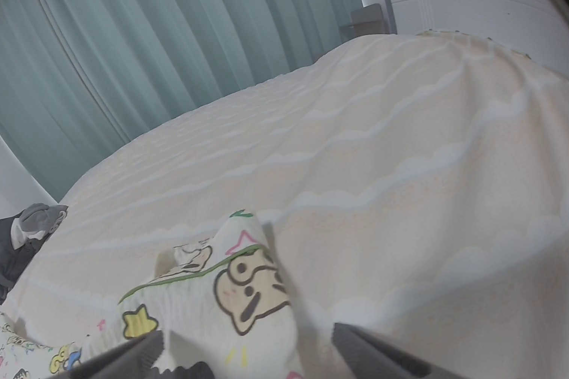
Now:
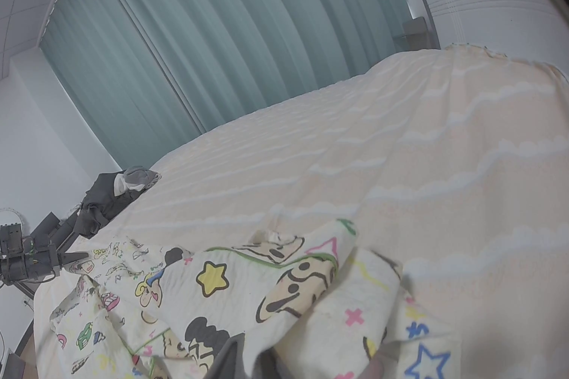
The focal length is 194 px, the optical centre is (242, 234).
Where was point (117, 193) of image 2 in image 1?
[16, 245]
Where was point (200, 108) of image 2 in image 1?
[122, 116]
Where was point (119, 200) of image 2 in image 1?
[21, 253]
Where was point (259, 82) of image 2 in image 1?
[187, 83]
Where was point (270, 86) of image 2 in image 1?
[200, 87]
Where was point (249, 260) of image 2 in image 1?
moved
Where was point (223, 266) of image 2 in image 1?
moved
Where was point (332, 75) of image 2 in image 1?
[270, 71]
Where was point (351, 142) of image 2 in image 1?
[333, 201]
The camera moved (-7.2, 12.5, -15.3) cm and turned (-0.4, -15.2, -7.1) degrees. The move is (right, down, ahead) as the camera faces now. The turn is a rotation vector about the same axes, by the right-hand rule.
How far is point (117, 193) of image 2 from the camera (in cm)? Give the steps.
In image 1: (16, 245)
Lens distortion: too large to triangulate
Depth by eye ≈ 73.7 cm
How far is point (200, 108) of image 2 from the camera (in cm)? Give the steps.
In image 1: (122, 116)
Lens distortion: too large to triangulate
Depth by eye ≈ 144.2 cm
